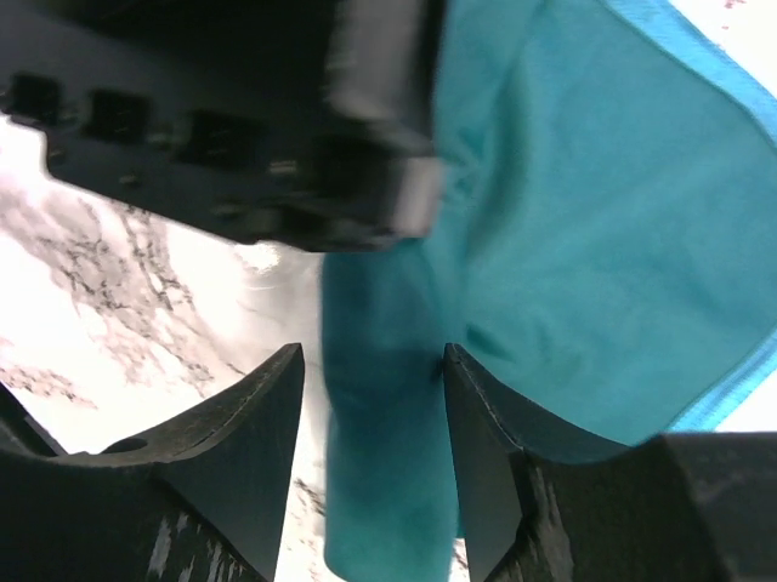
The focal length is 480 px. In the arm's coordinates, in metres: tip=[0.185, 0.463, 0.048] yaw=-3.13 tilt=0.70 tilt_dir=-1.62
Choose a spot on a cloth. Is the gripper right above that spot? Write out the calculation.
Cloth: at (597, 261)
Where the gripper would land: (371, 343)
Gap right in the image ≈ 0.085 m
Gap up in the image ≈ 0.025 m
Image right, in the arm's axes = (cos(yaw), sin(yaw)) = (cos(-3.13), sin(-3.13)) = (-1.000, -0.012)
Image up, in the arm's axes = (-sin(yaw), cos(yaw)) = (0.012, -1.000)
Move = gap right × image right + gap up × image up = 0.085 × (-1.000, -0.012) + 0.025 × (0.012, -1.000) = (-0.085, -0.026) m
Target = tip + move = (0.185, 0.463) + (-0.085, -0.026) = (0.100, 0.437) m
Distance to move = √((-0.085)² + (-0.026)²) = 0.089 m
Lined up (within 0.02 m)? 0.089 ≥ 0.02, so no
